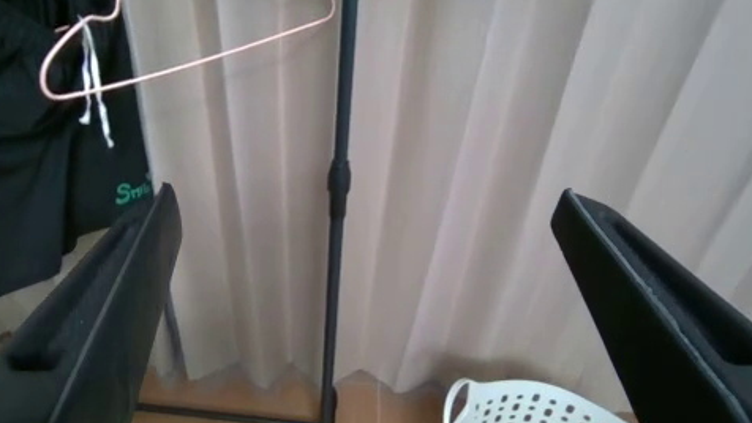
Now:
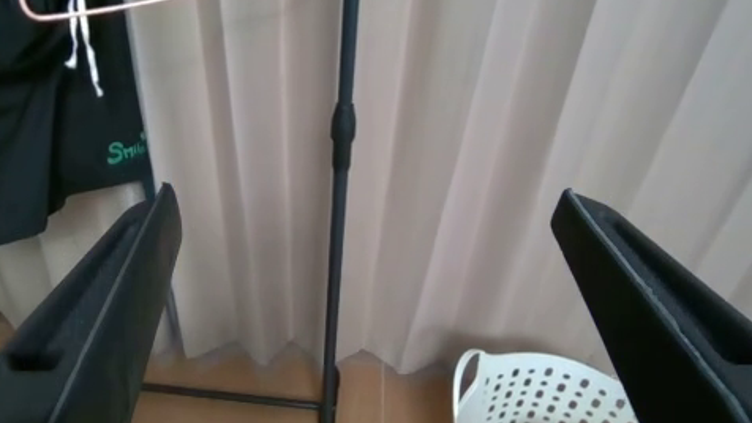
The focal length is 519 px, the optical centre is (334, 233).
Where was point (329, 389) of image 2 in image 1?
[327, 409]
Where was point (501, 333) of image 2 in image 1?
[492, 356]
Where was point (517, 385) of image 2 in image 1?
[506, 410]
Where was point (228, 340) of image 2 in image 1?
[229, 361]
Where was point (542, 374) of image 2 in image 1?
[530, 400]
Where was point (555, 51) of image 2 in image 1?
[538, 101]
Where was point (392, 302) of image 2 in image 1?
[387, 326]
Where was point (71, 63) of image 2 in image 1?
[85, 120]
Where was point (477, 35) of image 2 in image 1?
[465, 87]
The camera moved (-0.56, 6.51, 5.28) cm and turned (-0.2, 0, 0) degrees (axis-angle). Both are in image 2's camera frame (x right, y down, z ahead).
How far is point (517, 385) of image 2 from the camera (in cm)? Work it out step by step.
Match in image 1: (506, 410)
Lens distortion: small
Without the rotation = (506, 410) rotated by (0.2, 0, 0) degrees = (506, 408)
Shift in y = 408 − 385 = 23 px
Pixels from centre = 408 − 233 = 175 px
Depth = (focal length × move down − pixels from centre × move ahead) ÷ shift = (519 × 6.51 − 175 × 5.28) ÷ 23 = (3378.69 − 924) ÷ 23 = 2454.69 ÷ 23 = 106.7 cm
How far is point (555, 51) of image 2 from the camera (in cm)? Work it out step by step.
Match in image 1: (538, 101)
Lens distortion: small
Without the rotation = (538, 101) rotated by (0.2, 0, 0) degrees = (538, 99)
Shift in y = 99 − 51 = 48 px
Pixels from centre = 99 − 233 = -134 px
Depth = (focal length × move down − pixels from centre × move ahead) ÷ shift = (519 × 6.51 − (-134) × 5.28) ÷ 48 = (3378.69 − (-707.52)) ÷ 48 = 4086.21 ÷ 48 = 85.1 cm
